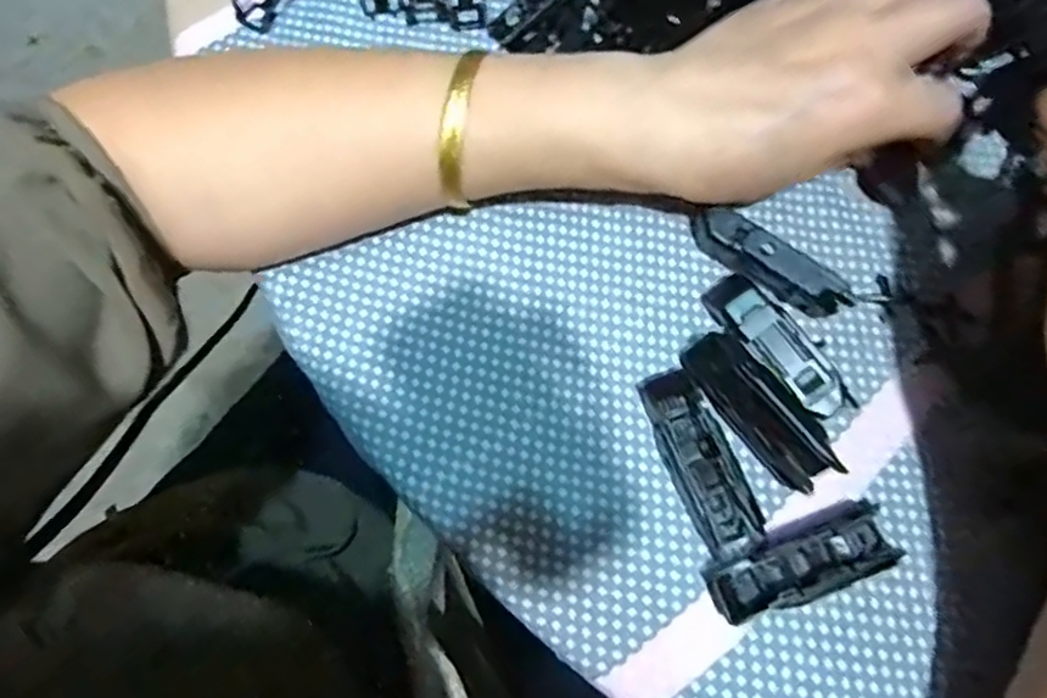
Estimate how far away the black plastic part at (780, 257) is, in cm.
28.4
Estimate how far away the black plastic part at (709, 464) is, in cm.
26.6
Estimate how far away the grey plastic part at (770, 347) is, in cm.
27.8
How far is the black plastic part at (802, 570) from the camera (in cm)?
25.6
